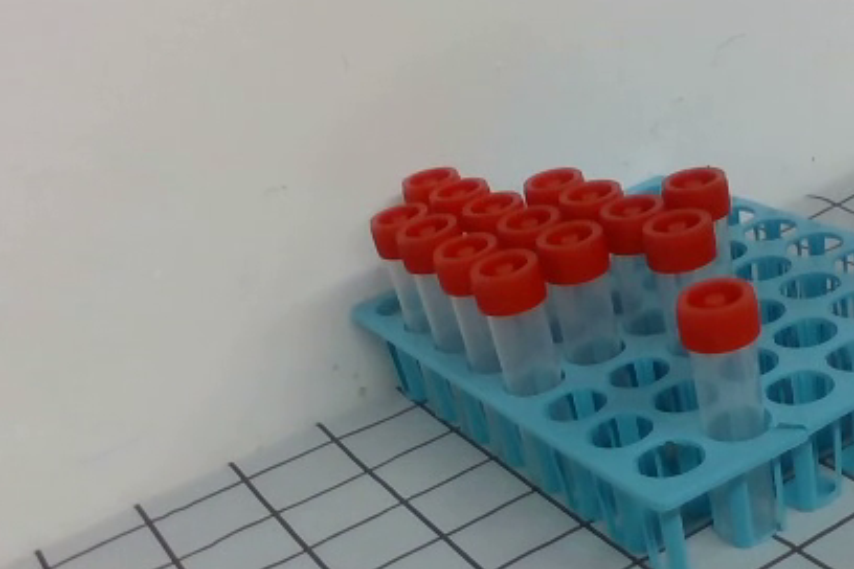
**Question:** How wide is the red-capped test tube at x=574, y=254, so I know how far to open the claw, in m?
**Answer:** 0.03 m

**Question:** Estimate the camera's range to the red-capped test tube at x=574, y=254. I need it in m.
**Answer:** 0.52 m

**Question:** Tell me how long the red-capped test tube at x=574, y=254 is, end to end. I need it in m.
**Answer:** 0.06 m

